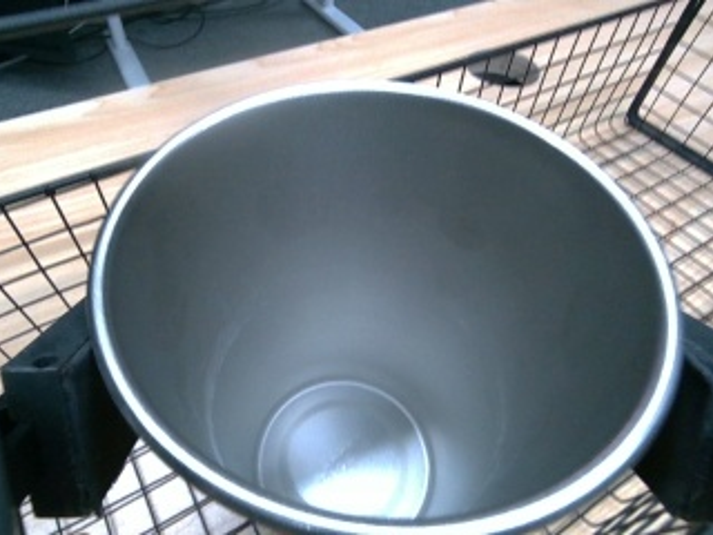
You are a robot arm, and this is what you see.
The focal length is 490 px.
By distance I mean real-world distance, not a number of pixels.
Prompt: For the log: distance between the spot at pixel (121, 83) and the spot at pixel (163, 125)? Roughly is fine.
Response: 53 in

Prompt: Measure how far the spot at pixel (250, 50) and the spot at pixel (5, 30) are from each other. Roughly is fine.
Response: 63 in

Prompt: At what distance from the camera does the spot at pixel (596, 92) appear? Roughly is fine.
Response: 13 in

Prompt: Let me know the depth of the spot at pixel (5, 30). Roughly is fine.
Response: 4 in

